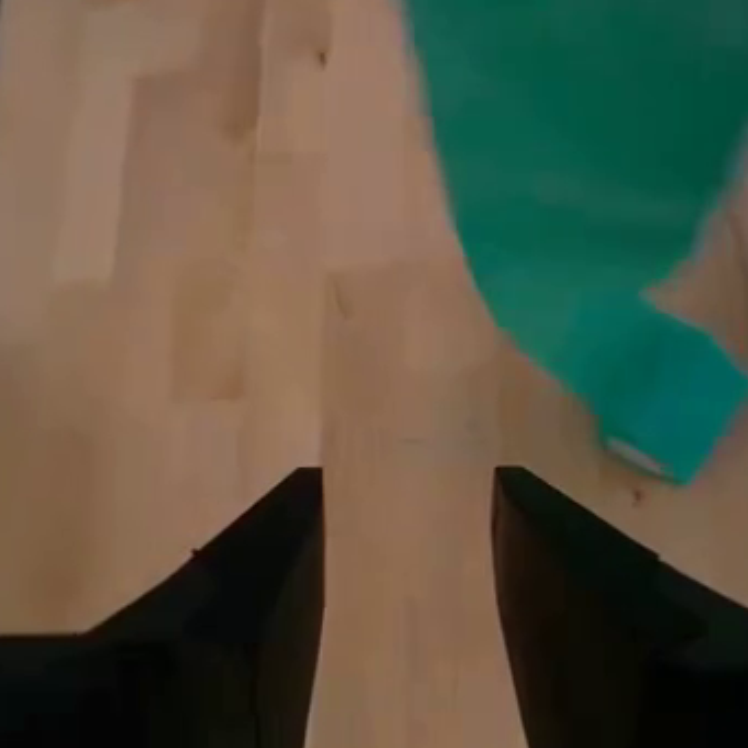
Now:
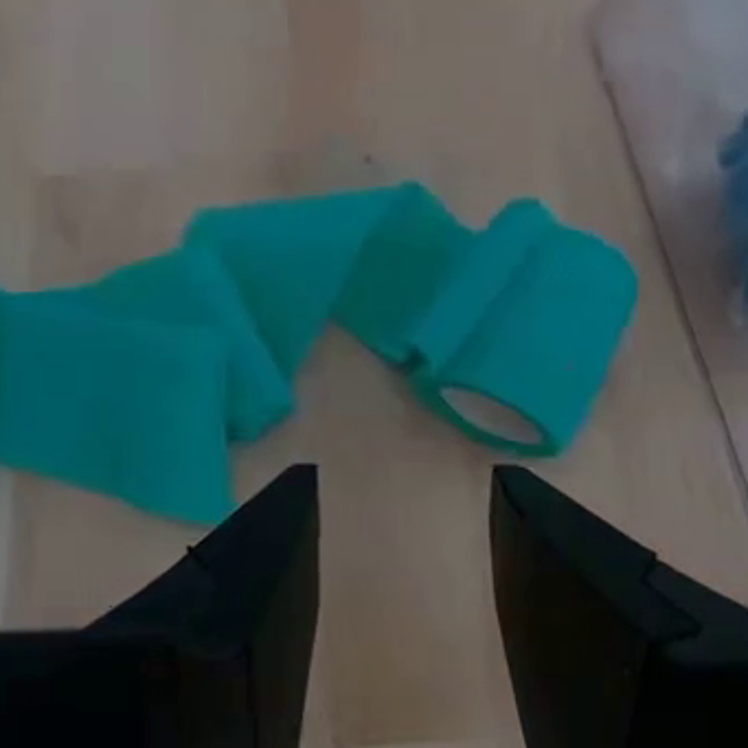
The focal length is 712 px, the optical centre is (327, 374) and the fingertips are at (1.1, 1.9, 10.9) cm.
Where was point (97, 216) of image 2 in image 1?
[365, 300]
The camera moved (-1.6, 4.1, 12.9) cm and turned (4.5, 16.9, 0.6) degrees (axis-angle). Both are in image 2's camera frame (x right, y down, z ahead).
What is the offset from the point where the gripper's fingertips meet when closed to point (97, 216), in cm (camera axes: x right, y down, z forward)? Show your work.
Same point in image 1: (365, 300)
Lens distortion: small
Without the rotation = (365, 300) rotated by (-4.5, -16.9, -0.6) degrees = (151, 356)
Parallax in y = 356 - 216 = 140 px
Pixels from centre = 356 - 374 = -18 px
Depth = (focal length × move down - pixels from centre × move ahead) / parallax = (712 × 4.1 - (-18) × 12.9) / 140 = (2919.2 - (-232.2)) / 140 = 3151.4 / 140 = 22.5 cm
Right of the camera = (x - centre x) × depth / focal length = (97 - 327) × 22.5 / 712 = -7.3 cm
Down from the camera = (y - centre y) × depth / focal length = (216 - 374) × 22.5 / 712 = -5.0 cm
Offset = (right, down, depth) - fingertips = (-7.3, -5.0, 22.5) - (1.1, 1.9, 10.9) = (-8.4, -6.9, 11.6) cm
If I closed now, would that point be between the fingertips? no
